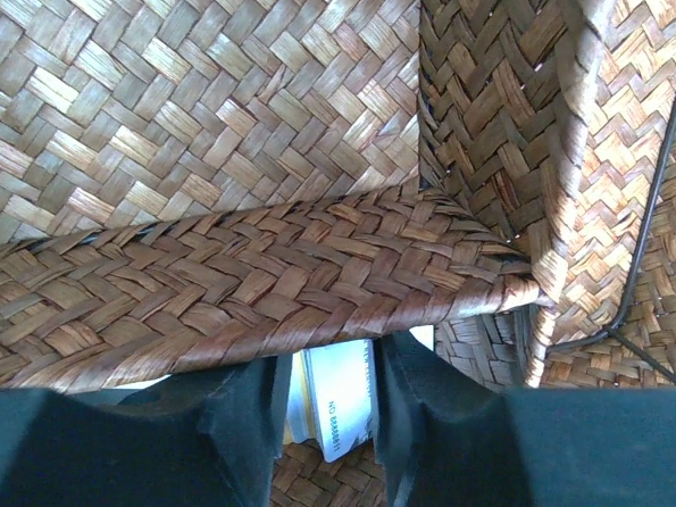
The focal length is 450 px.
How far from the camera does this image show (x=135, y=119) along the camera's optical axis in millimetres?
135

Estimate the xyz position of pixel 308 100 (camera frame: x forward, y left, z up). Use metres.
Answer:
(0.142, 0.009, 0.048)

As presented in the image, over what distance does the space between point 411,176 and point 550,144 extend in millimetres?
71

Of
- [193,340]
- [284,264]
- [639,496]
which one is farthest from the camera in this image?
[284,264]

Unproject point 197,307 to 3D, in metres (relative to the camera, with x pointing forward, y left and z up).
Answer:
(0.101, 0.032, -0.012)

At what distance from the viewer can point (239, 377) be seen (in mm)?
85

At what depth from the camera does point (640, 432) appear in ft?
0.10

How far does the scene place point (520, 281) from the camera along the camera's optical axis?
100 mm

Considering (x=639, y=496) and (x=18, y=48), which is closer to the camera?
(x=639, y=496)

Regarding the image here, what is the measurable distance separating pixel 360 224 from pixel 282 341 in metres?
0.06

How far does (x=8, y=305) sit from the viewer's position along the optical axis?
4.43 inches

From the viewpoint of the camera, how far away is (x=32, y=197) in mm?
139

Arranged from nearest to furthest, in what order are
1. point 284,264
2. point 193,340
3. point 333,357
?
point 193,340 → point 284,264 → point 333,357

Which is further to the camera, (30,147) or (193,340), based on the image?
(30,147)

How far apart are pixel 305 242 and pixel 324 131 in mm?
43

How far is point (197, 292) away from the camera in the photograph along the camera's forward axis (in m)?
0.11

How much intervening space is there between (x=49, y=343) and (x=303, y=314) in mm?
55

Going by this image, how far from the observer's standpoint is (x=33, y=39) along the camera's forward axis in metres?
0.12

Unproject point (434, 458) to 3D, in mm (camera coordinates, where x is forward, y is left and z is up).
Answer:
(51, -11, -24)

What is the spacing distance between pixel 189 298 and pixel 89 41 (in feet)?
0.26

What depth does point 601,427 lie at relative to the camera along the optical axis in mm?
31

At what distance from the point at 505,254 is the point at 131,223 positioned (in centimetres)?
11.7
